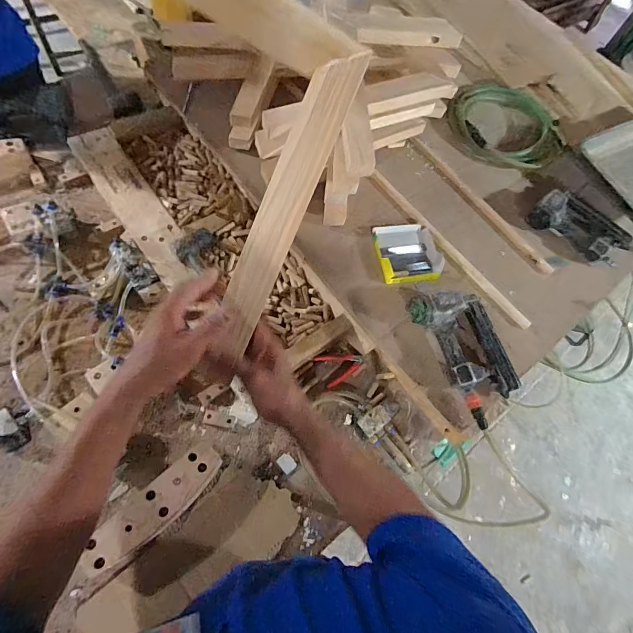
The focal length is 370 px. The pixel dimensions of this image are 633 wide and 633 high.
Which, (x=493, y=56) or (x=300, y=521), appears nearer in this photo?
(x=300, y=521)

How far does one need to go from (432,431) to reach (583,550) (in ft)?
4.237

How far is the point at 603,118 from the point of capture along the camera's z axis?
1071 millimetres

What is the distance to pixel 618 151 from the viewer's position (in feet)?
3.459

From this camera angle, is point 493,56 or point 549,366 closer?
point 493,56

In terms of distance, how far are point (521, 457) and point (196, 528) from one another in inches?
59.00

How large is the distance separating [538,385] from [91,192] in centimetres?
191.6

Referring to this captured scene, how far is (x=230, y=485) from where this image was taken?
72.6 cm

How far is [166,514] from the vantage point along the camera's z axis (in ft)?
2.095

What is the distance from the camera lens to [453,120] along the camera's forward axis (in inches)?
42.49

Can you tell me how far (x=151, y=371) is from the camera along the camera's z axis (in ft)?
1.284

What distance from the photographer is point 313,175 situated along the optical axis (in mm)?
457

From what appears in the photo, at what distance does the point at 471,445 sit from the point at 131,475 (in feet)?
4.574

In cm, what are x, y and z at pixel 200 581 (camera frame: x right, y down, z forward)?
(-20.4, 46.4, 65.5)

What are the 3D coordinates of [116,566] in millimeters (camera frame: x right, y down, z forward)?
(-344, 430, 644)

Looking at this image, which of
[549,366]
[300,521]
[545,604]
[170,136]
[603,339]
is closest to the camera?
[300,521]

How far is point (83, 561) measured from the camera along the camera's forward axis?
64.7cm

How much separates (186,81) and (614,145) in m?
1.182

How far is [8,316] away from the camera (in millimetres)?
783

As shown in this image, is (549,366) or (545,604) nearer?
(545,604)

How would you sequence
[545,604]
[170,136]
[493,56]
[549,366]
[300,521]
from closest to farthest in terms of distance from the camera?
1. [300,521]
2. [170,136]
3. [493,56]
4. [545,604]
5. [549,366]

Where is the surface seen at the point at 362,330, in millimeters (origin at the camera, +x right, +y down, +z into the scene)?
(100, 30, 813)

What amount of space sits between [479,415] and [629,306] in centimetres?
210.7
